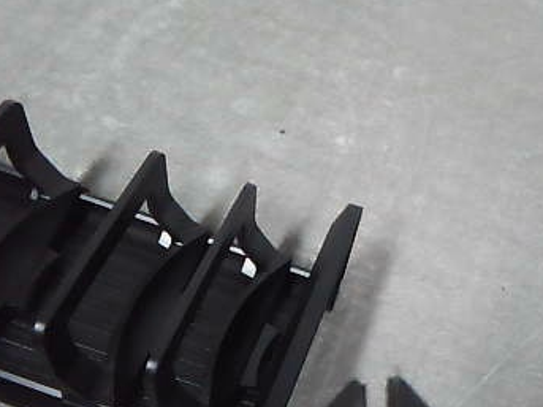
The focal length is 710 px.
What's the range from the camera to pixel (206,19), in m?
0.532 m
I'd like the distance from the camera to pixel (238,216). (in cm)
33.2 cm
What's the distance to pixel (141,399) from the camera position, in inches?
13.1 in
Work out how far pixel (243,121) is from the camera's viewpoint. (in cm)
47.3 cm
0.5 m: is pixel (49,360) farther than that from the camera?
nope
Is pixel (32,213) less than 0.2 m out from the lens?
nope
